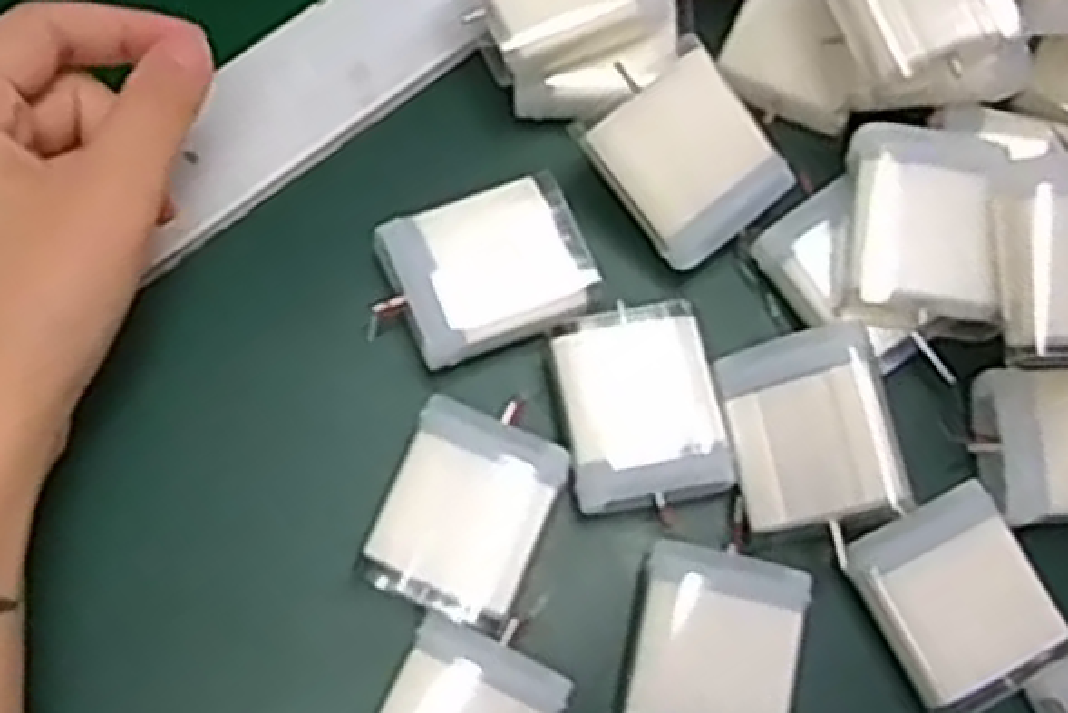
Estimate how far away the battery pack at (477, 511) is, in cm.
35.2
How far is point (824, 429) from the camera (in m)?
0.34
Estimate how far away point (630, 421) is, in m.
0.35
